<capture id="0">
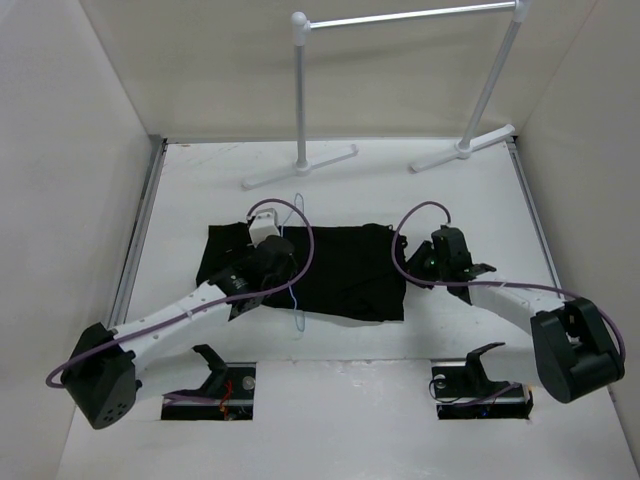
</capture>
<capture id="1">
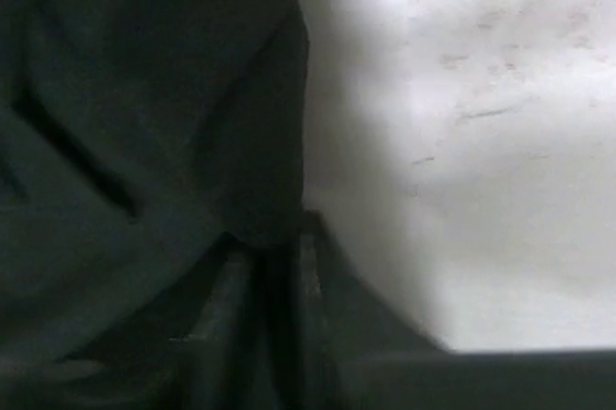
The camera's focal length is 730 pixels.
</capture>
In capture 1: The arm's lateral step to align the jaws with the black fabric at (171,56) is 2.3 centimeters left.
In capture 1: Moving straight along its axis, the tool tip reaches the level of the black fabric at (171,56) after 3.3 centimeters.
